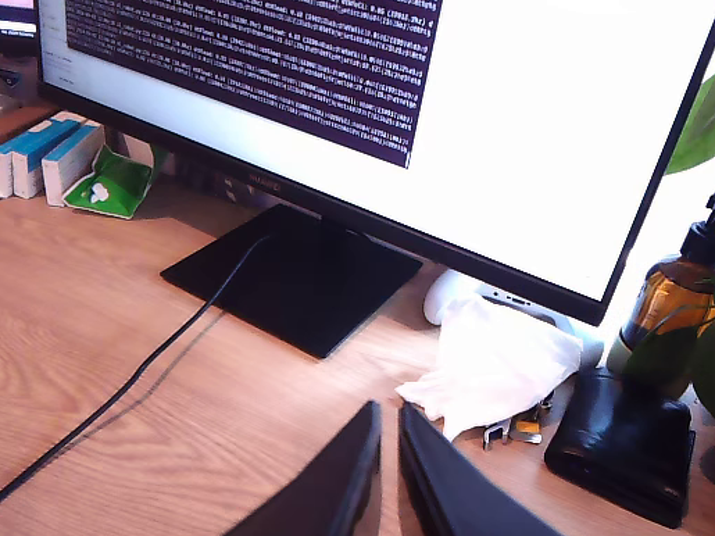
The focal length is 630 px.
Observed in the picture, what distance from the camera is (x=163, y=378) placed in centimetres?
48.9

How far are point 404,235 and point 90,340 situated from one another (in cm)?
26.7

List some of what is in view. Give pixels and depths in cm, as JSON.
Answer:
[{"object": "brown bottle", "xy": [675, 292], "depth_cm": 47.1}, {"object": "table", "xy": [65, 328], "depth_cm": 52.5}, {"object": "black case", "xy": [626, 440], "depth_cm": 44.8}, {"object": "white tissue", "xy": [488, 360], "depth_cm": 48.1}]

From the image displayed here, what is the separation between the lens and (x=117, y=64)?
570mm

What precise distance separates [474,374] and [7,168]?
1.705ft

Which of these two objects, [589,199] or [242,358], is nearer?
[589,199]

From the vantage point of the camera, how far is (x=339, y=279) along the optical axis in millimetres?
617

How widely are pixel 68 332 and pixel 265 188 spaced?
19.8 centimetres

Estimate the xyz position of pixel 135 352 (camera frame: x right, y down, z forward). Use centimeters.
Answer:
(-17.8, 6.8, 51.2)

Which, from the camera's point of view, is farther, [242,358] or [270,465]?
[242,358]

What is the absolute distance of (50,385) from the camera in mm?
472

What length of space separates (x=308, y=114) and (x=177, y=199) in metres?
0.303

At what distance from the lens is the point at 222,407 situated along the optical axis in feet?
1.545

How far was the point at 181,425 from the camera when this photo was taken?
0.453 meters

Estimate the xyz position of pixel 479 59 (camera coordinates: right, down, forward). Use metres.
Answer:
(0.076, -0.130, 0.395)

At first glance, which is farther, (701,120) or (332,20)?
(332,20)

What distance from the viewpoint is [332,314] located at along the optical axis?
56.9 cm

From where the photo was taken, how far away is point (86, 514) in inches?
15.24
